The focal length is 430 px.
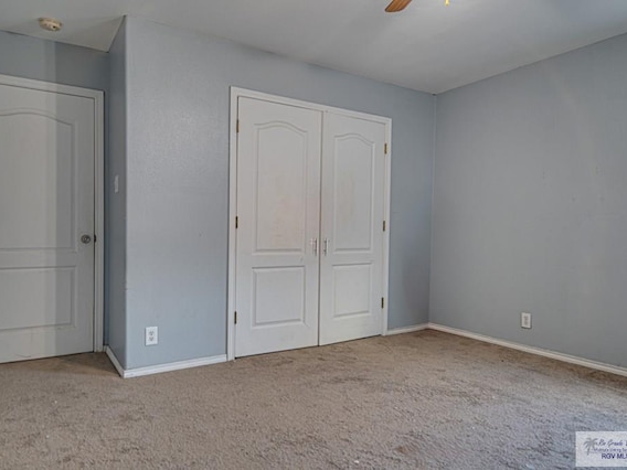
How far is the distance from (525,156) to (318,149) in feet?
5.66

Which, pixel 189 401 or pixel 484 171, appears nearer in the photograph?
pixel 189 401

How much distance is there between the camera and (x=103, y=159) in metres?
3.39

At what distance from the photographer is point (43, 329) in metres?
3.22

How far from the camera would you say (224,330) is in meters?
3.25

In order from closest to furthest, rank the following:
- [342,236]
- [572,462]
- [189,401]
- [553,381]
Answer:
[572,462] < [189,401] < [553,381] < [342,236]

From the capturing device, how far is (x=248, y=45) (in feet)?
10.8

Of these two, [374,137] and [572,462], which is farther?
[374,137]

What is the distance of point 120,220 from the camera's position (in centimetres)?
300

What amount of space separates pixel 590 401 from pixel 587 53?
8.04 feet

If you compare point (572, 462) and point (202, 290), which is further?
point (202, 290)

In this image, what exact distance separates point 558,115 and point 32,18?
3.85 metres

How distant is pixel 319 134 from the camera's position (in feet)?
12.1

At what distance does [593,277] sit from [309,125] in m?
2.45

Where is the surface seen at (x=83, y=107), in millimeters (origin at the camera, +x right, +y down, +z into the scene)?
(-1780, -986, 3323)

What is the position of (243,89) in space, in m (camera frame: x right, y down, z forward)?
(-0.53, -1.10, 3.28)

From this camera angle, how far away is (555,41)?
10.5ft

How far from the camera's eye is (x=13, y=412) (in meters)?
2.29

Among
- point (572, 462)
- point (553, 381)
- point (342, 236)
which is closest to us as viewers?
point (572, 462)

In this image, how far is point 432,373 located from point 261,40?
106 inches

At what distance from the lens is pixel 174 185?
301 centimetres

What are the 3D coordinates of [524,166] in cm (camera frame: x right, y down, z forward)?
(176, -58, 366)

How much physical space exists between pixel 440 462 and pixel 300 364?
1.47 meters
